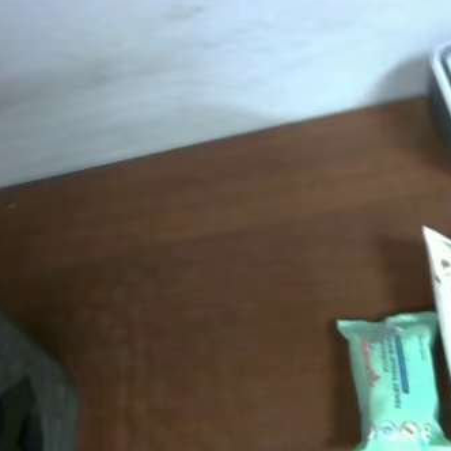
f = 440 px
fingertips to the teal packet @ (404, 443), full move in tool frame pls Right by 10.7 centimetres, down by 20.5 centimetres, forward by 15.5 centimetres.
